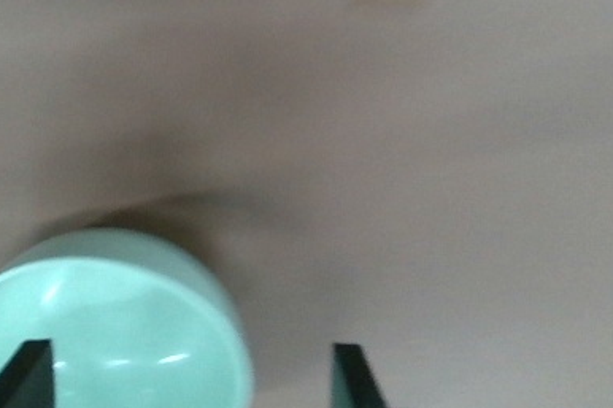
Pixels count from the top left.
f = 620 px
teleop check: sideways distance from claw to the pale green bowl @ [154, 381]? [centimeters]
left: 2.9 cm
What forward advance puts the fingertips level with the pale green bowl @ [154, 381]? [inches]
5.1 in
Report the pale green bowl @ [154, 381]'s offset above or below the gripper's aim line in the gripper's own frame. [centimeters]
down: 7.4 cm
